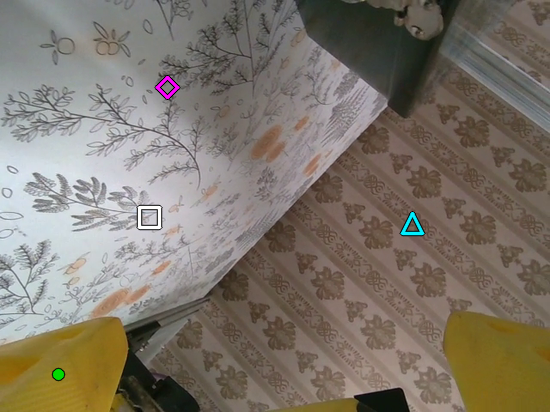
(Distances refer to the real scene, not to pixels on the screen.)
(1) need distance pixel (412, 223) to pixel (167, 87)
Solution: 0.613 metres
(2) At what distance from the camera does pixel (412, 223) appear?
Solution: 0.669 metres
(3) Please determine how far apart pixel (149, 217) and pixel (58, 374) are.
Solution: 0.179 metres
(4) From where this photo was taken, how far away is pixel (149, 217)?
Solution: 0.238 metres
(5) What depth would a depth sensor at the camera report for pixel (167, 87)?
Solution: 0.156 metres
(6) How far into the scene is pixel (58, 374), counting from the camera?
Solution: 0.067 metres
